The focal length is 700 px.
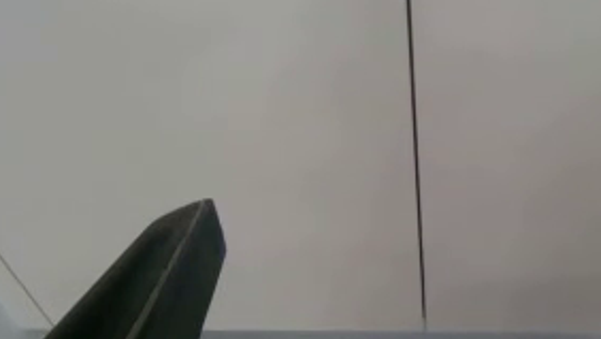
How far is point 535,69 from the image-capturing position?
0.434 meters

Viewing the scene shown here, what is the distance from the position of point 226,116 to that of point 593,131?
25.4 cm

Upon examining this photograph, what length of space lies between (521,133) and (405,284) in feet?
0.649

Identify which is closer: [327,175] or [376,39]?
[376,39]

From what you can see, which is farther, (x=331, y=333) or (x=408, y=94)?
(x=331, y=333)

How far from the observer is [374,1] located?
1.381ft

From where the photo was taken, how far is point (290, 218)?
1.858 ft

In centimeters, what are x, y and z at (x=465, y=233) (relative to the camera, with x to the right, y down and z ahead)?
(13.4, 5.1, 55.1)

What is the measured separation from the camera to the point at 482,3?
410 millimetres

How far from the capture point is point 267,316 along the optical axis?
2.200ft

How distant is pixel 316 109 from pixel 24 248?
313 mm

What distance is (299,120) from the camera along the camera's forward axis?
1.619ft

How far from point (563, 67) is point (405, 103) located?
0.348 feet

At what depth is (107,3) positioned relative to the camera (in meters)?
0.454

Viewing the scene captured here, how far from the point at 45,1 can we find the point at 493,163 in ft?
1.000

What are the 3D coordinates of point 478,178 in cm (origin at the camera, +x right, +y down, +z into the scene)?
(13.3, 0.5, 50.8)

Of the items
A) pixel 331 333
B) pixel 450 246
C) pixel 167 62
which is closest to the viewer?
pixel 167 62

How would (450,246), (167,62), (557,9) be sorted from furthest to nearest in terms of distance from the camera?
1. (450,246)
2. (167,62)
3. (557,9)

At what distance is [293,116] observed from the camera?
491 millimetres

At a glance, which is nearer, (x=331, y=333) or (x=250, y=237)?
(x=250, y=237)

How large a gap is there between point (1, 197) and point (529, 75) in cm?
42.1

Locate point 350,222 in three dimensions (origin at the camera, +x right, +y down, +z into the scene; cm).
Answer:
(4.1, 4.3, 56.1)

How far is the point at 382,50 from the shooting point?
0.443 metres
